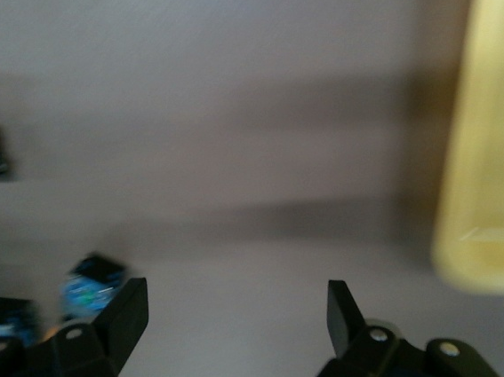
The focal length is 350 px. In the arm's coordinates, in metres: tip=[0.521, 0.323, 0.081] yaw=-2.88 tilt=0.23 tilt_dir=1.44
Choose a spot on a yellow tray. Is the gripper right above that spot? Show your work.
Yellow tray: pixel (489, 246)
Going straight down, the gripper lands at: (257, 213)
Error right in the image ≈ 0.155 m
Error up in the image ≈ -0.015 m
Image right, in the arm's axes = (cos(yaw), sin(yaw)) = (cos(-2.88), sin(-2.88)) = (-0.966, -0.259)
Image up, in the arm's axes = (-sin(yaw), cos(yaw)) = (0.259, -0.966)
Move = error right × image right + error up × image up = 0.155 × (-0.966, -0.259) + (-0.015) × (0.259, -0.966) = (-0.154, -0.026) m
Goal = tip + move = (0.521, 0.323) + (-0.154, -0.026) = (0.367, 0.297) m
Length of the move = √((-0.154)² + (-0.026)²) = 0.156 m
Lined up (within 0.02 m)? 0.156 ≥ 0.02, so no
